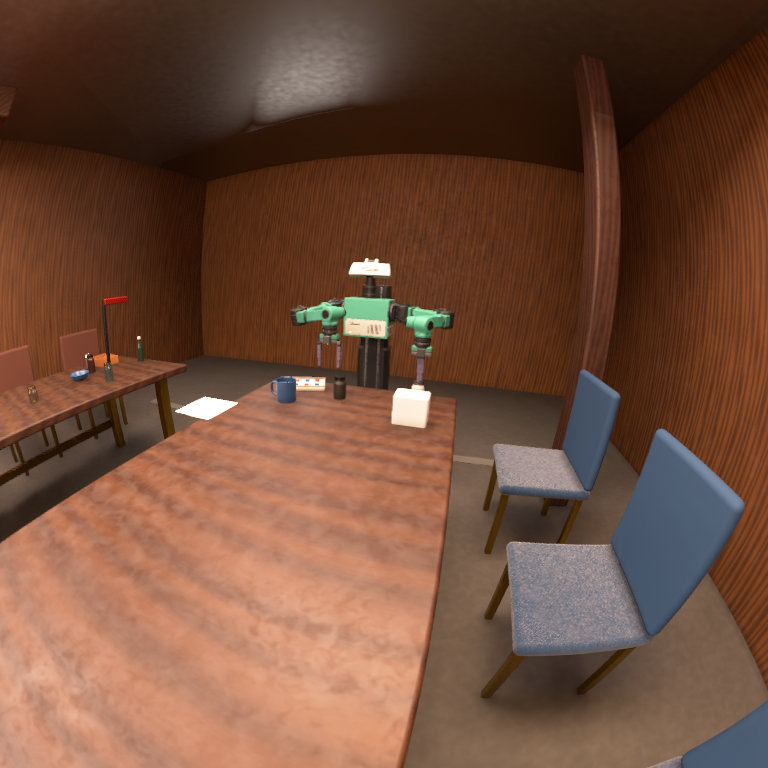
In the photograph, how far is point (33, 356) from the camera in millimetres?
2180

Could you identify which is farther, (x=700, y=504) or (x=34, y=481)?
(x=34, y=481)

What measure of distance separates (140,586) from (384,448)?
796 mm

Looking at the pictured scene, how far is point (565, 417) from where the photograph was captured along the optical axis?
1.770m

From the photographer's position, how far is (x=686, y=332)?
1650 mm

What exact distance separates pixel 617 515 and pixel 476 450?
125.8cm

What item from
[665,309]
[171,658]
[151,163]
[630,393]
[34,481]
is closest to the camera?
[171,658]

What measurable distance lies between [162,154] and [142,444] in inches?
150.20

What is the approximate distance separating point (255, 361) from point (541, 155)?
16.918 feet

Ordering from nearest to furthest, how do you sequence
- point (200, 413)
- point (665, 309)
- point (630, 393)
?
point (200, 413) < point (665, 309) < point (630, 393)

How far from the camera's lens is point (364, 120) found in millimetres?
2798

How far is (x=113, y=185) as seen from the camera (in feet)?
8.924

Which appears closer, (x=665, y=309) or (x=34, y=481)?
(x=34, y=481)

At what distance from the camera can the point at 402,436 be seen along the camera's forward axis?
113.1 centimetres

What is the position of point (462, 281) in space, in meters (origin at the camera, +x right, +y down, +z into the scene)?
(1.030, -1.344, 4.085)

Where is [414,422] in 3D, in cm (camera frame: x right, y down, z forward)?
(11.2, 14.1, 119.5)

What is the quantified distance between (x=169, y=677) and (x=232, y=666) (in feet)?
0.344

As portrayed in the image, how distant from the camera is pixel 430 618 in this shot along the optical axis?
0.449 m

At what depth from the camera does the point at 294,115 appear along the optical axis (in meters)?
2.609

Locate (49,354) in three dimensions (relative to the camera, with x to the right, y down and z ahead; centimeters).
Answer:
(-392.0, -34.6, 240.6)

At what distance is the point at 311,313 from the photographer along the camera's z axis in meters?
1.520

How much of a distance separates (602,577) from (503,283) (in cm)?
383.2
